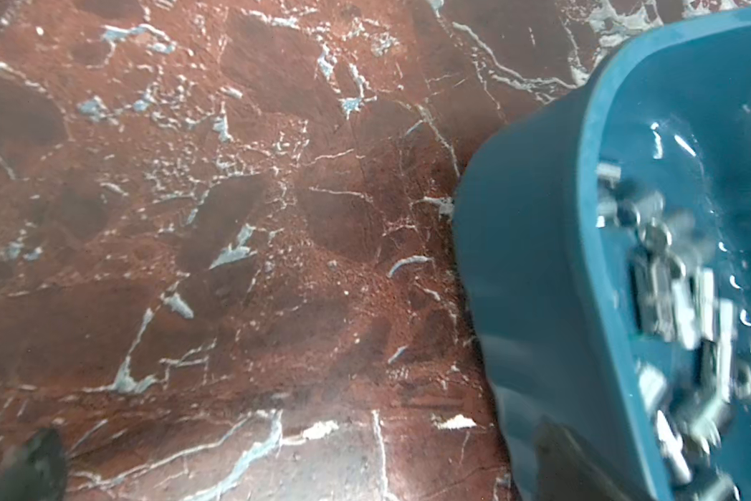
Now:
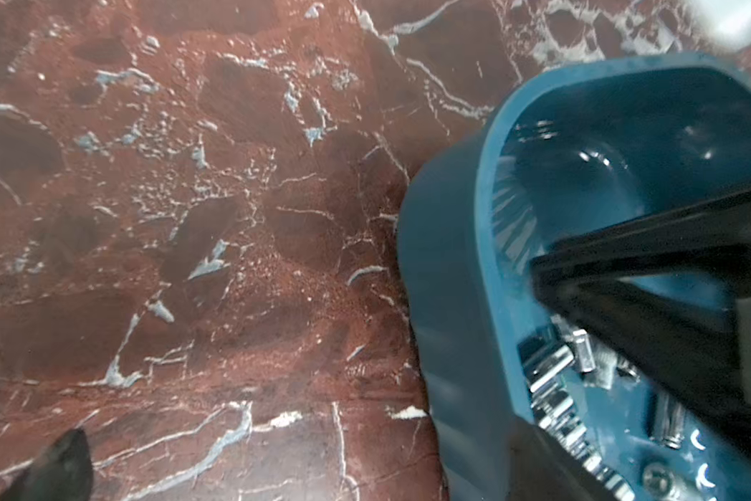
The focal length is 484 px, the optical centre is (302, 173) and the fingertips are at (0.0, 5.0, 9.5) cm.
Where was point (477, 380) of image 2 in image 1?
[561, 381]
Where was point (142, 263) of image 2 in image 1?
[156, 249]
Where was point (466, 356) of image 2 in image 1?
[546, 354]
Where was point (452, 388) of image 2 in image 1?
[508, 392]
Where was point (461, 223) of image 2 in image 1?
[555, 196]
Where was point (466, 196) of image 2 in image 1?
[562, 164]
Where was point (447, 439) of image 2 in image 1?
[515, 450]
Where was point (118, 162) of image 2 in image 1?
[129, 132]
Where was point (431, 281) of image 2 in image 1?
[495, 269]
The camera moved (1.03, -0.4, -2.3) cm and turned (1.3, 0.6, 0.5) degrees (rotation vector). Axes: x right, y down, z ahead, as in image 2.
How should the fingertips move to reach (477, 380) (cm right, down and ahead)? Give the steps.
In image 1: (561, 381)
Lens distortion: small
Corrected for the turn = (561, 381) rotated by (-1.3, -0.6, -0.5) degrees = (559, 391)
Disparity in x = 559 − 477 = 82 px
Pixels from centre = 559 − 302 = 257 px
Depth = (focal length × move right − pixels from centre × move ahead) ÷ disparity = (484 × 1.03 − 257 × (-2.3)) ÷ 82 = (498.52 − (-591.1)) ÷ 82 = 1089.62 ÷ 82 = 13.3 cm
Right of the camera ≈ 4.8 cm
Down from the camera ≈ 5.3 cm
From the fingertips = (right, down, depth) − fingertips = (4.8, 5.3, 13.3) − (0.0, 5.0, 9.5) = (4.8, 0.3, 3.8) cm
Is that point where the fingertips would close? no
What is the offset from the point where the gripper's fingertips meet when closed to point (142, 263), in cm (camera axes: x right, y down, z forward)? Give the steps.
In image 1: (156, 249)
Lens distortion: small
Corrected for the turn = (156, 249) rotated by (-1.3, -0.6, -0.5) degrees = (151, 262)
Disparity in x = 151 − 142 = 9 px, too small to triangulate
Estimated depth ≈ 15.9 cm
Right of the camera ≈ -5.3 cm
Down from the camera ≈ 2.8 cm
From the fingertips = (right, down, depth) − fingertips = (-5.3, 2.8, 15.9) − (0.0, 5.0, 9.5) = (-5.3, -2.2, 6.4) cm
Is that point where the fingertips would close? no
